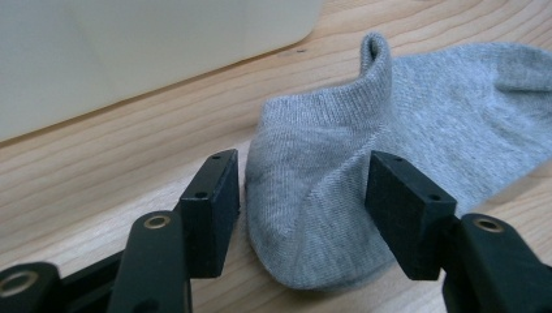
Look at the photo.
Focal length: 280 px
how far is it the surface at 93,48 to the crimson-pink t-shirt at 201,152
This photo doesn't show any crimson-pink t-shirt.
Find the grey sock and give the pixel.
345,191
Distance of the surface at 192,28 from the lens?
About 105 mm.
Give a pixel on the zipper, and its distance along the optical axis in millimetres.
I'd need a view that shows the zipper, and this one doesn't.
